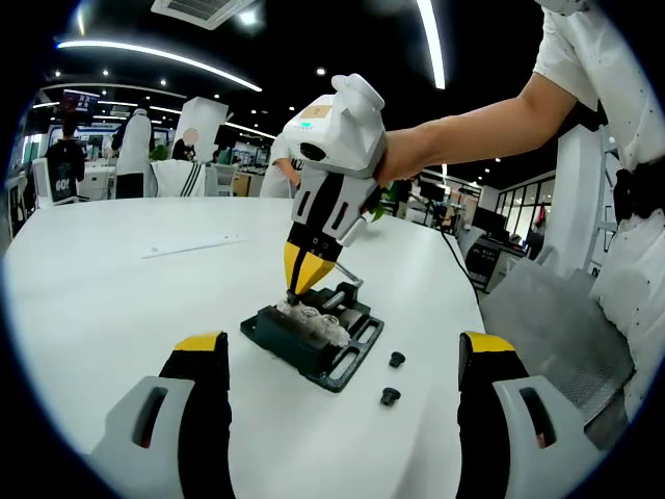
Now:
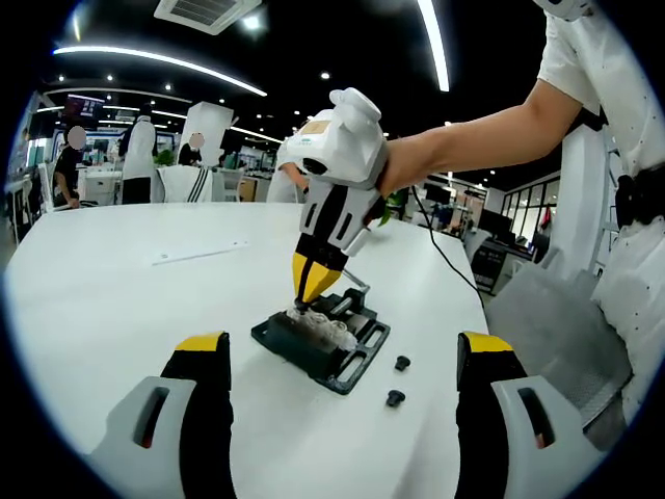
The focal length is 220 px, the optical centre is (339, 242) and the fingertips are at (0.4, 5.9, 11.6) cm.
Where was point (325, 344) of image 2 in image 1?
[316, 339]
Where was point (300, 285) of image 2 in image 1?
[293, 276]
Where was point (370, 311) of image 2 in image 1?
[363, 306]
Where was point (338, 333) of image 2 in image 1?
[330, 327]
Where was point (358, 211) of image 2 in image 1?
[355, 200]
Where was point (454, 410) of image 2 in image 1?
[456, 409]
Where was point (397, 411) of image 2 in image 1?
[393, 410]
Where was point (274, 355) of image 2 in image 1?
[264, 350]
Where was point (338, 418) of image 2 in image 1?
[332, 416]
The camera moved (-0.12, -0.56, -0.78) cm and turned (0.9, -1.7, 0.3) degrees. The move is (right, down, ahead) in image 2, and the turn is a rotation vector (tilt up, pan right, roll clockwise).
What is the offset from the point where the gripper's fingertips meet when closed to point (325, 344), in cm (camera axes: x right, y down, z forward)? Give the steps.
In image 1: (316, 339)
Lens distortion: small
With the camera's turn undone = (316, 339) rotated by (-0.9, 1.7, -0.3) degrees = (323, 343)
Shift in x = 323 - 325 = -2 px, too small to triangulate
Depth by eye ≈ 20.4 cm
Right of the camera ≈ -1.4 cm
Down from the camera ≈ 10.3 cm
From the fingertips = (right, down, depth) - fingertips = (-1.4, 10.3, 20.4) - (0.4, 5.9, 11.6) = (-1.8, 4.4, 8.8) cm
If I closed now, would that point be between the fingertips? no
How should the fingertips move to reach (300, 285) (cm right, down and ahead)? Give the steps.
In image 1: (293, 276)
Lens distortion: small
With the camera's turn undone = (293, 276) rotated by (-0.9, 1.7, -0.3) degrees = (300, 280)
Shift in y = 280 - 285 = -5 px, too small to triangulate
Depth by eye ≈ 22.8 cm
Right of the camera ≈ -4.1 cm
Down from the camera ≈ 4.6 cm
From the fingertips = (right, down, depth) - fingertips = (-4.1, 4.6, 22.8) - (0.4, 5.9, 11.6) = (-4.5, -1.3, 11.2) cm
If I closed now, would that point be between the fingertips? no
